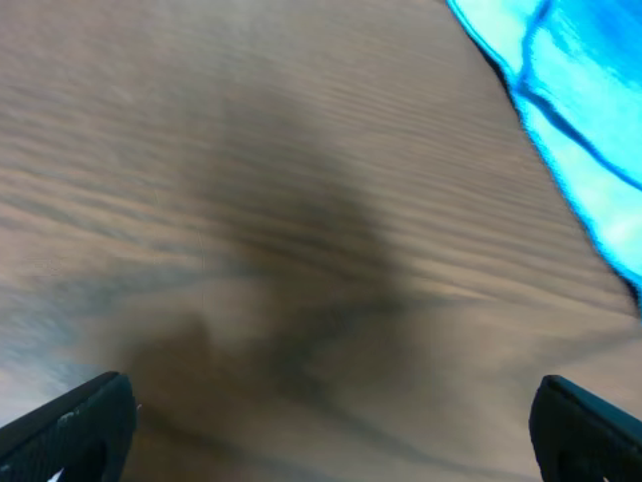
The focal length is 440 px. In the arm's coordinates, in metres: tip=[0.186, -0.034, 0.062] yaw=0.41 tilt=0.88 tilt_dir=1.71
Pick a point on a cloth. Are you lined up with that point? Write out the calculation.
Cloth: pixel (626, 119)
Where the gripper would land, going straight down: (263, 402)
Error right in the image ~ 0.218 m
Error up in the image ~ 0.169 m
Image right, in the arm's axes = (cos(yaw), sin(yaw)) = (cos(0.41), sin(0.41)) = (0.917, 0.399)
Image up, in the arm's axes = (-sin(yaw), cos(yaw)) = (-0.399, 0.917)
Move = error right * image right + error up * image up = 0.218 * (0.917, 0.399) + 0.169 * (-0.399, 0.917) = (0.132, 0.242) m
Goal = tip + move = (0.186, -0.034) + (0.132, 0.242) = (0.318, 0.208) m
Distance to move = sqrt(0.132**2 + 0.242**2) = 0.276 m
Lined up (within 0.02 m)? 0.276 >= 0.02, so no
